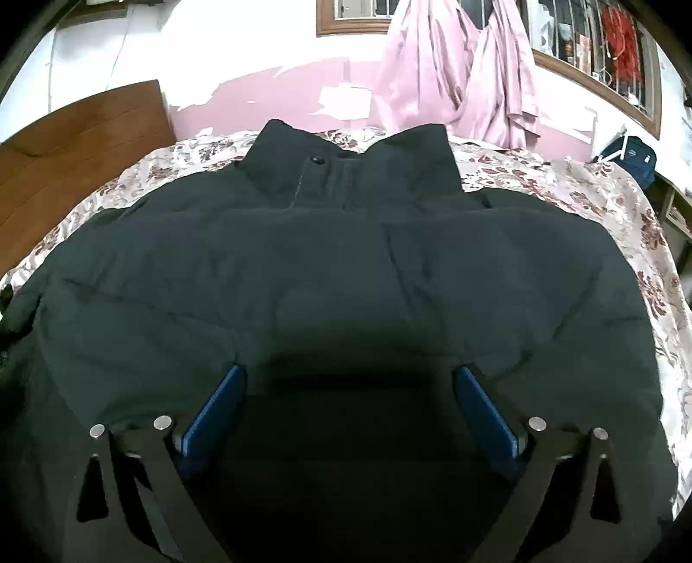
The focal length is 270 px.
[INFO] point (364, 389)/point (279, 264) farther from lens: point (279, 264)
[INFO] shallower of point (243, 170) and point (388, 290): point (388, 290)
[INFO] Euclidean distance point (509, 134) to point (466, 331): 1065 millimetres
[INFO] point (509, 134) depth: 750 millimetres
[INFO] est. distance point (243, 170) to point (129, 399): 236 millimetres
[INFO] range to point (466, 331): 109 millimetres
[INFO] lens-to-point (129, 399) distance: 93 millimetres
